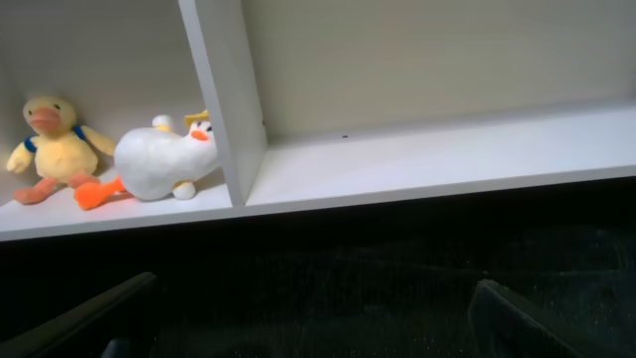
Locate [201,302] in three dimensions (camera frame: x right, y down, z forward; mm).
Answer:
(-119, 124, 335)

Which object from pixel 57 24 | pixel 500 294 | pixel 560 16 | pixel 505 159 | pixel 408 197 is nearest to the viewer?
pixel 500 294

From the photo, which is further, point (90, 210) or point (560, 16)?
point (560, 16)

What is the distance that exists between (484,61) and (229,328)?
0.458 metres

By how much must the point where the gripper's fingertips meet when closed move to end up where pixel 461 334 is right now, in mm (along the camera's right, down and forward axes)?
(119, 94, 165)

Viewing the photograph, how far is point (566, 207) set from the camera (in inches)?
14.92

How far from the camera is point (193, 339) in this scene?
0.296m

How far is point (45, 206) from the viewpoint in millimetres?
367

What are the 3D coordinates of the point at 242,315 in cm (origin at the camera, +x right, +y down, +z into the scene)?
(-7.1, 12.9, 31.3)

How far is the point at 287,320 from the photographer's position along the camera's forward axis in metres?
0.300

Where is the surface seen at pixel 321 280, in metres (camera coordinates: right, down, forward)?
(0.005, 0.102, 0.337)

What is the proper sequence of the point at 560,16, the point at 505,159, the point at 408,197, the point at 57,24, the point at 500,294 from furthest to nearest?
the point at 560,16 → the point at 57,24 → the point at 505,159 → the point at 408,197 → the point at 500,294

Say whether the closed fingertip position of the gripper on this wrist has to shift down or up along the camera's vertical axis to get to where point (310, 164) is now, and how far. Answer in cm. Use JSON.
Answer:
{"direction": "up", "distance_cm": 5.2}

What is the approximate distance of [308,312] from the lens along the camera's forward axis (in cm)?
30.4

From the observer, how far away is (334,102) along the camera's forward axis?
1.522ft

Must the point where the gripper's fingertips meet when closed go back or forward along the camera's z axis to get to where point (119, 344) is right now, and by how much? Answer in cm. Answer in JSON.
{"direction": "back", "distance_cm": 2.1}

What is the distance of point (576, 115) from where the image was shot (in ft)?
1.415

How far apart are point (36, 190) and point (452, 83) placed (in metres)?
0.550

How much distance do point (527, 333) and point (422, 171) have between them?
0.938 feet

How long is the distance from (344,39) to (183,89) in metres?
0.222

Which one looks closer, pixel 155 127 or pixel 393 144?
pixel 155 127

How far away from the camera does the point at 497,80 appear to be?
45.7cm

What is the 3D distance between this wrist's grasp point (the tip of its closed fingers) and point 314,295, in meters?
0.236

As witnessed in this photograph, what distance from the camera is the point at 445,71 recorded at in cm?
44.9

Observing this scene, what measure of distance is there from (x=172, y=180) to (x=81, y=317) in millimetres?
290

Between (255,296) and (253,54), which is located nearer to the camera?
(255,296)

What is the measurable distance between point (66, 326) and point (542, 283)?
1.150 feet
